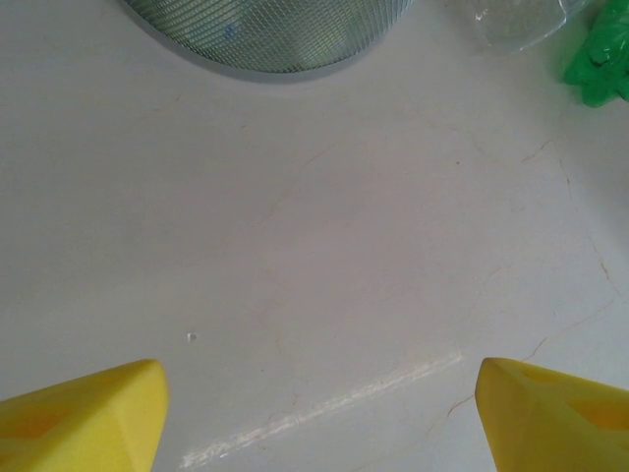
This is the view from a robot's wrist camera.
Comparing the green bottle at 600,59 and the surface at 259,306, the smaller distance from the camera belongs to the surface at 259,306.
The range from the camera to the surface at 147,174 is 224 mm.
The depth of the surface at 579,27 is 316 mm.
The distance of the surface at 579,27 from the green bottle at 600,59 is about 70 mm.
The distance from the surface at 259,306 to the surface at 147,174 is 101 mm.
